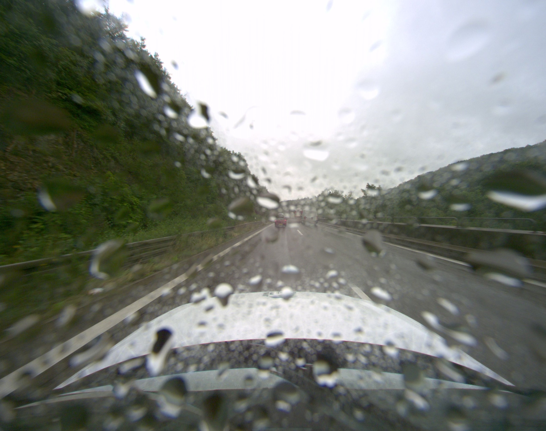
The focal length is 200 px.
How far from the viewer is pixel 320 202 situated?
6578 cm

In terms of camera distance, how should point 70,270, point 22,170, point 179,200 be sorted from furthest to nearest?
1. point 179,200
2. point 22,170
3. point 70,270

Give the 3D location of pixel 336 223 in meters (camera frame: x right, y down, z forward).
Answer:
(7.94, 1.18, 27.12)

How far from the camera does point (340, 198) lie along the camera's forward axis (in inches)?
2639

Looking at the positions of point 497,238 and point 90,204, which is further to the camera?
point 90,204

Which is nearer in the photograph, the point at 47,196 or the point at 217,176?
the point at 47,196

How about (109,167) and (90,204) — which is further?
(109,167)

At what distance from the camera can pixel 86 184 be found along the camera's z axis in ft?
29.6

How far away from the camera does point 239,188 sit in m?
51.5

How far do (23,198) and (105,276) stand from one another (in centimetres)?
642

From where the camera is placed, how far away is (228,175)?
3959 centimetres

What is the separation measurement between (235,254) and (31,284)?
18.6 ft

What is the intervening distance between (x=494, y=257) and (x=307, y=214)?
2373 cm

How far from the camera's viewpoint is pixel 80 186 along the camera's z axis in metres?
8.69

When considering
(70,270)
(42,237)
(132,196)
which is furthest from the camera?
(132,196)

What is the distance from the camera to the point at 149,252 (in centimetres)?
614

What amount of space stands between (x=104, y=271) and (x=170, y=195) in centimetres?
1191

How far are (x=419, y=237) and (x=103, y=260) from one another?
12642 mm

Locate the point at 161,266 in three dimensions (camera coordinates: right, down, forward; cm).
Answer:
(-313, 141, 554)

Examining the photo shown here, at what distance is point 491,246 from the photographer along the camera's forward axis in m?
6.88

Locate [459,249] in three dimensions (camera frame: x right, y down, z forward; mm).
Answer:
(6612, 1269, 7380)

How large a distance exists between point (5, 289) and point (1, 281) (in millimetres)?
117

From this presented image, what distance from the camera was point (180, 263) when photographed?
6.40 meters
